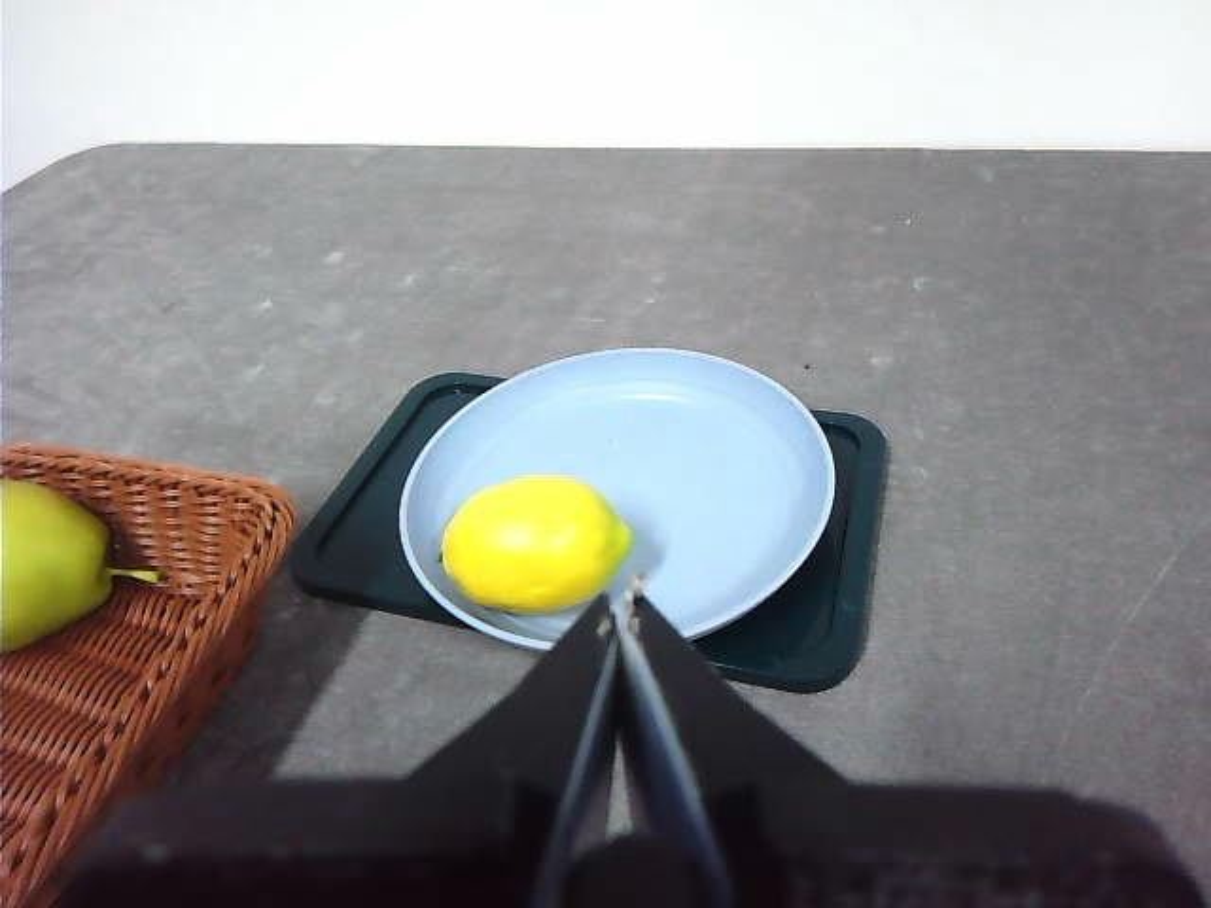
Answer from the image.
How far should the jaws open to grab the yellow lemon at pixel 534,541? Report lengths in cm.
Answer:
~7.8 centimetres.
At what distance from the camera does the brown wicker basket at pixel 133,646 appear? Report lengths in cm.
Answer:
~38.8 centimetres.
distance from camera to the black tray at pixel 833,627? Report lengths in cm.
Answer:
~34.6 centimetres.
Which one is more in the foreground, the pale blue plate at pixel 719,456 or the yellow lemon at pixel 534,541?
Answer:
The yellow lemon.
